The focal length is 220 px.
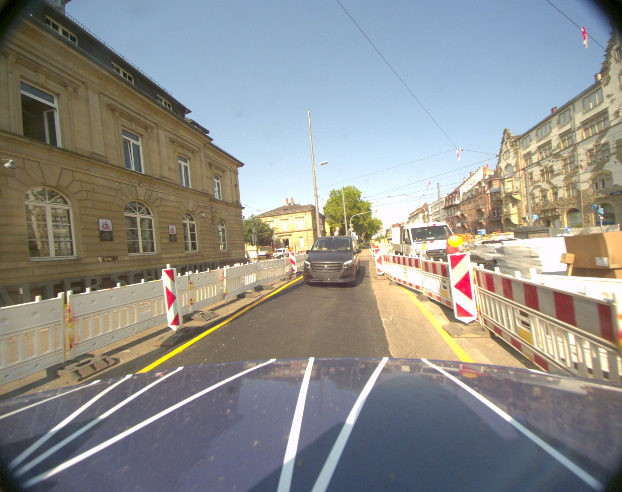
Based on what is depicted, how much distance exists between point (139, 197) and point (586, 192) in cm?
4961

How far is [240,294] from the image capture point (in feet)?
23.5

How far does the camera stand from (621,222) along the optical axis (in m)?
25.7

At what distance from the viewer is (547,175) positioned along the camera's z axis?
35.7 metres

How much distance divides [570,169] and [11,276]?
2147 inches

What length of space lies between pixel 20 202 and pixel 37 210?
1.90 feet

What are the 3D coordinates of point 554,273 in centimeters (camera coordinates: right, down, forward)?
(410, 42, 370)

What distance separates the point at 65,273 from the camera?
27.3 feet

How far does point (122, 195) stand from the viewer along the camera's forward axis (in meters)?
10.6

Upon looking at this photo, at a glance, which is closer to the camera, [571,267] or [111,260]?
[571,267]

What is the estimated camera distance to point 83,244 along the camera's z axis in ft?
29.3

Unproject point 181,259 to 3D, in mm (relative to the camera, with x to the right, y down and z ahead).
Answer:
(-8119, 710, 13590)

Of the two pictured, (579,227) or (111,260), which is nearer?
(111,260)

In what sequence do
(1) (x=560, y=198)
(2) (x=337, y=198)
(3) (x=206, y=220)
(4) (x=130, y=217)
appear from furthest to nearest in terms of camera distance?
1. (2) (x=337, y=198)
2. (1) (x=560, y=198)
3. (3) (x=206, y=220)
4. (4) (x=130, y=217)

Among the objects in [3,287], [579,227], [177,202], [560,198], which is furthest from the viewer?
[560,198]

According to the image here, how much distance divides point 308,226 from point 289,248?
712 centimetres

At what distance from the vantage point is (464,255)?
8.86 metres

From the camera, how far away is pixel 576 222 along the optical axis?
32.0 meters

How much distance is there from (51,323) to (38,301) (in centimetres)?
756

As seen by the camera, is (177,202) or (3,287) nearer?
(3,287)

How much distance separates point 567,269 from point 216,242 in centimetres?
1836

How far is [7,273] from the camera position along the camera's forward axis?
7.02 metres

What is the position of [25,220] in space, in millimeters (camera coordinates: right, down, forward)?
(-9901, -951, 7549)
